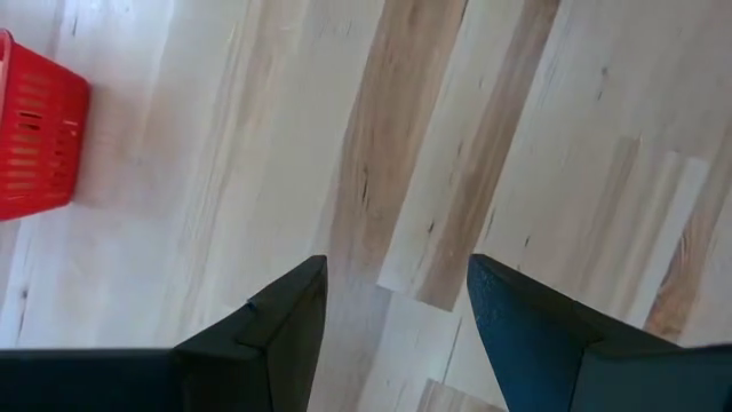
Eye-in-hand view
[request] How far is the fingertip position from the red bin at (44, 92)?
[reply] approx. 251 millimetres
